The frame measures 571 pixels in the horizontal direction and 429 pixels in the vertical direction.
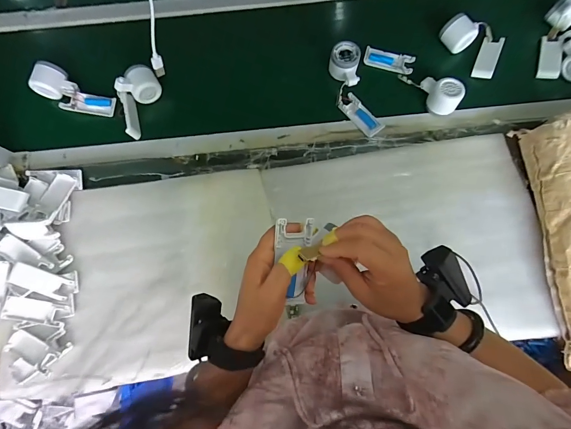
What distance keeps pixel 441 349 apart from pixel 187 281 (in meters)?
0.45

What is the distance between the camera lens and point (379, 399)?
25.8 centimetres

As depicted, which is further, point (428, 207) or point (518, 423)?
point (428, 207)

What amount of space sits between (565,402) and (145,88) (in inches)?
30.29

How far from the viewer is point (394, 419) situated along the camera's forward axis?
0.749 ft

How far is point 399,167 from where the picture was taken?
627 mm

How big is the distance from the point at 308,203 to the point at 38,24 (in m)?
0.75

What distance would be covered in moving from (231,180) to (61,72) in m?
0.42

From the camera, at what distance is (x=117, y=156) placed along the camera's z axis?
65.2 centimetres

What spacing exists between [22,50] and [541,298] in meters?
1.21

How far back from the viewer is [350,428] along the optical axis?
228 mm

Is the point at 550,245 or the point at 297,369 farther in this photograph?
the point at 550,245

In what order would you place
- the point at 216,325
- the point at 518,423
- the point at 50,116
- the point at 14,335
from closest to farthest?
the point at 518,423 → the point at 216,325 → the point at 14,335 → the point at 50,116

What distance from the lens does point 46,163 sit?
0.65 metres

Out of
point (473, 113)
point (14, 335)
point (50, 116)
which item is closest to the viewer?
point (14, 335)

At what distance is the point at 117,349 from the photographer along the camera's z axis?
56.2 centimetres

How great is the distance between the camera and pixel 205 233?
23.95 inches

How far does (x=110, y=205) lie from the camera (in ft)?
1.99

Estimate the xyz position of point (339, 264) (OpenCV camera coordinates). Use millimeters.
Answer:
(54, 50, 318)

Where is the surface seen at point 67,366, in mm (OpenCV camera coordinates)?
(-369, 257, 542)

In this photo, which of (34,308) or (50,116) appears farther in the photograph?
(50,116)

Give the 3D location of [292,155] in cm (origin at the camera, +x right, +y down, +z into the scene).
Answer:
(1.3, -11.8, 63.9)

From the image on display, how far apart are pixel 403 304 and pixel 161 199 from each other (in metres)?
0.48
